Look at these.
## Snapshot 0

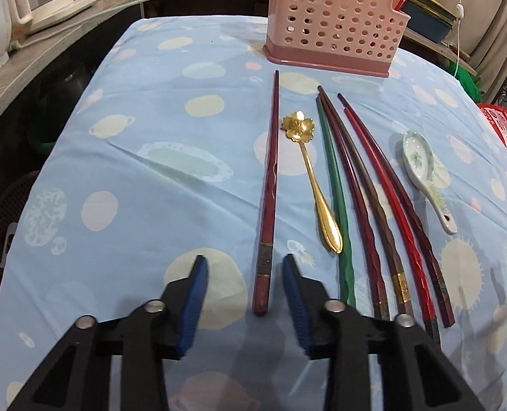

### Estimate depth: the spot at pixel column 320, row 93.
~22.6 cm

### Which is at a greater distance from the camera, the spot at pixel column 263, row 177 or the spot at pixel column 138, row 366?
the spot at pixel column 263, row 177

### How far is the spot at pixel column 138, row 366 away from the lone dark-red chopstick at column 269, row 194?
~12.7 cm

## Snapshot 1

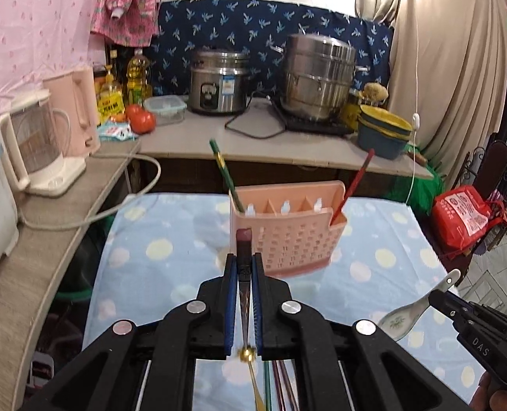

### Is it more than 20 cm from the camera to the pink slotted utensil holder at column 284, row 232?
yes

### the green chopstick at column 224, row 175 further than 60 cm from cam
no

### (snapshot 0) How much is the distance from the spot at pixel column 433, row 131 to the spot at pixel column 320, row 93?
~15.4 cm

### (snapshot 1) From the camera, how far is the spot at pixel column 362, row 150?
~82.9 cm

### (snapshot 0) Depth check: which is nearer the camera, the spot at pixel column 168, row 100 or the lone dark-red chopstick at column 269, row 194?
the lone dark-red chopstick at column 269, row 194

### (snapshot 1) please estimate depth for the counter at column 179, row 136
~73.8 cm

